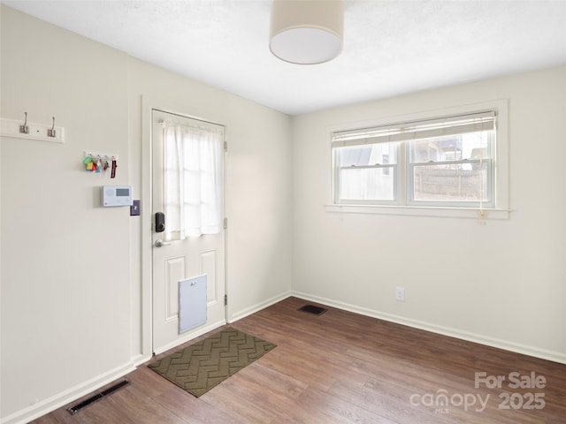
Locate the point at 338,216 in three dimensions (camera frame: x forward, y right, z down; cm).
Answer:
(386, 69, 6)

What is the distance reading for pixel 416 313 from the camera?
10.9 ft

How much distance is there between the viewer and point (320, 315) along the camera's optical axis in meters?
3.62

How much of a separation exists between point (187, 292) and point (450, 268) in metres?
2.62

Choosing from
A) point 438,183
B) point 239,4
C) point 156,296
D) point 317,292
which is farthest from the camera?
point 317,292

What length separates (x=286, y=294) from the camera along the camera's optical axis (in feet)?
13.9

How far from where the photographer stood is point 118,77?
237 cm

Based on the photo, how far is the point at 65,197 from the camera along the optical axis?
209cm

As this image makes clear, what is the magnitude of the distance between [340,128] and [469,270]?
83.3 inches

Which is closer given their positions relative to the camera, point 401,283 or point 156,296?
point 156,296

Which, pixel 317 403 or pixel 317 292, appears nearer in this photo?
pixel 317 403

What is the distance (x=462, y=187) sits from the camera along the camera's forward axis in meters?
3.08

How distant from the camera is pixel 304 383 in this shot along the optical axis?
90.6 inches

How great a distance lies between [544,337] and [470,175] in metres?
1.56

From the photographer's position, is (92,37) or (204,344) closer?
(92,37)

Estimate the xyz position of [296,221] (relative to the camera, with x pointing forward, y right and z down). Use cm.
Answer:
(429, 19, 13)

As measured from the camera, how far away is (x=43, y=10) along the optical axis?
1.86m

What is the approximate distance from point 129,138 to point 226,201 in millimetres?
1179

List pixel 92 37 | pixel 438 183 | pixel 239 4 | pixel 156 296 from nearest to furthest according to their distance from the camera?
pixel 239 4, pixel 92 37, pixel 156 296, pixel 438 183

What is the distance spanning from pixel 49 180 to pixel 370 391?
8.65 feet

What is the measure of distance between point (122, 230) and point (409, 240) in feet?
9.20

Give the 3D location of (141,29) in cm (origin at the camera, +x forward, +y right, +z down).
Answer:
(207, -95, -123)

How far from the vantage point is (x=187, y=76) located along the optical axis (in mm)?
2873
